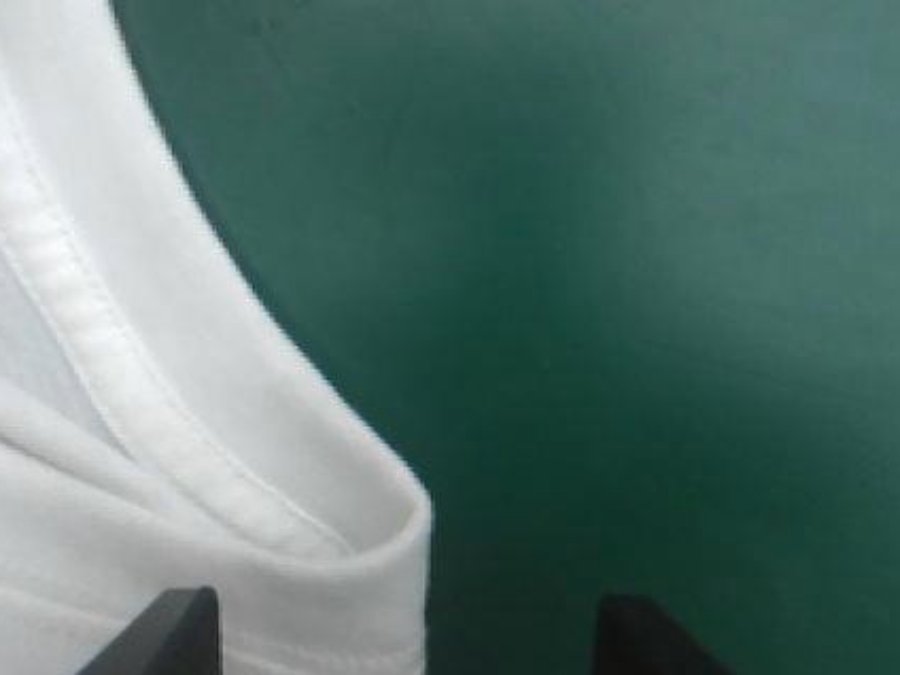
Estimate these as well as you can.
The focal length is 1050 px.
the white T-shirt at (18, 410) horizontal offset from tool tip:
Left: 5 cm.
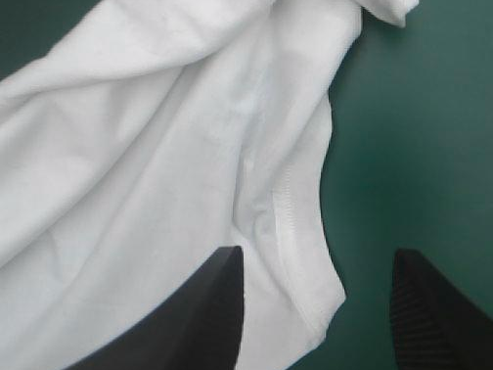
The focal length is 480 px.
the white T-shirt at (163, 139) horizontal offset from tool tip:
Left: 8 cm.
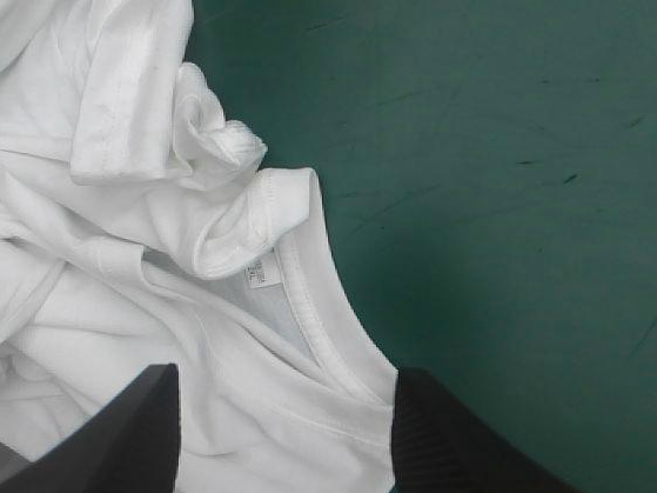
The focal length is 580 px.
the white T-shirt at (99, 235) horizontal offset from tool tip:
Left: 9 cm.
